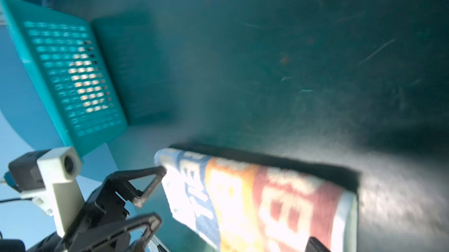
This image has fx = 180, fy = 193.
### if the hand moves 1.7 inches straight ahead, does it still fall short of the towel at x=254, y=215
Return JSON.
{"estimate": true}

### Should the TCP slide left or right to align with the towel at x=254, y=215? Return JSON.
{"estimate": "right"}

